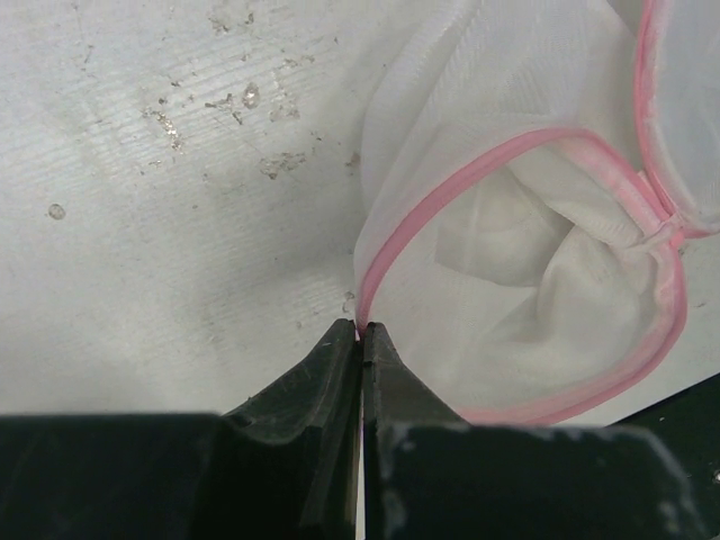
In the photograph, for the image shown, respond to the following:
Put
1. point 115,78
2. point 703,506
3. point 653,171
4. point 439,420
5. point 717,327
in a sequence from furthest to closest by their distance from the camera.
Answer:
point 703,506 → point 717,327 → point 653,171 → point 115,78 → point 439,420

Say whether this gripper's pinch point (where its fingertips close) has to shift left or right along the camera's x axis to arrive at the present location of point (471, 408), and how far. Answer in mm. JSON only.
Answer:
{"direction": "right", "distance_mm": 57}

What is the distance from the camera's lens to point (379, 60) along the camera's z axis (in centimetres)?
23.0

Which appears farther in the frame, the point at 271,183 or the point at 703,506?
the point at 703,506

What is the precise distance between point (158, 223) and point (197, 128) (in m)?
0.047

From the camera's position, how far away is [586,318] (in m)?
0.249

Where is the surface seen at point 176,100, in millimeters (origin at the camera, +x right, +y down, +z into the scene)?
(-81, -75, 218)

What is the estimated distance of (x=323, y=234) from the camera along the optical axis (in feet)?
0.804

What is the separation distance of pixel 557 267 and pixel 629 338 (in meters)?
0.063

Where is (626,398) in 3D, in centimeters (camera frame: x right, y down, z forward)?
(17.3, 8.4, 30.8)

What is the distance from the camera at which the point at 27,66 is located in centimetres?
20.5

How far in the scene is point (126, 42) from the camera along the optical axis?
0.686ft

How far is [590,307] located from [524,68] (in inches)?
4.88

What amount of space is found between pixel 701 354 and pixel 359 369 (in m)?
0.299

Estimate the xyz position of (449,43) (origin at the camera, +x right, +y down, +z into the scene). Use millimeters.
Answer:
(40, -102, 218)

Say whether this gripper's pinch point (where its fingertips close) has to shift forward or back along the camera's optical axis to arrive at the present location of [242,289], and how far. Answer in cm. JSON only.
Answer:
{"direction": "forward", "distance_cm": 9.4}

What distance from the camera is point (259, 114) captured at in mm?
226

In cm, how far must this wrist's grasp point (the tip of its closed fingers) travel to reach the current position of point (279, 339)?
11.4

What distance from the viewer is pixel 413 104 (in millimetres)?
224

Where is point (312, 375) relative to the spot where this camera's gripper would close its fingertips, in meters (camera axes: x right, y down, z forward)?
(-0.010, 0.002, -0.052)

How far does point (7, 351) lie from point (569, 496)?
269mm

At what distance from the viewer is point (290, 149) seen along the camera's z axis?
9.13 inches

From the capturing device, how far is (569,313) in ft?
0.812

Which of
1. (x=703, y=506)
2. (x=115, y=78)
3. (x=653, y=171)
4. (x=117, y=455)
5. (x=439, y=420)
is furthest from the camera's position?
(x=703, y=506)

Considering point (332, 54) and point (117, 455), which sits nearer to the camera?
point (117, 455)

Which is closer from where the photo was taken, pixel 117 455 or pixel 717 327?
pixel 117 455

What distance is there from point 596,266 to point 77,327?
25.7cm
